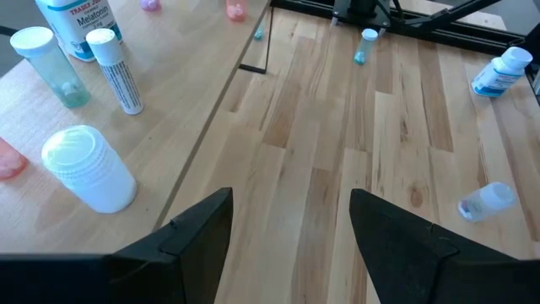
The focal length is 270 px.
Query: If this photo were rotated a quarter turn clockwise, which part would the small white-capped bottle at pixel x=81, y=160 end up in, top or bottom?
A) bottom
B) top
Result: B
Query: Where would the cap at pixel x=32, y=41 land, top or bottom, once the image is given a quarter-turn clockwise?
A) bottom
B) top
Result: B
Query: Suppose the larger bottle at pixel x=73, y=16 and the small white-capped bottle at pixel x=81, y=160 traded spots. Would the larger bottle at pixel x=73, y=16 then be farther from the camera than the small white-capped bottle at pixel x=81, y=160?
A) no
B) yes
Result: A
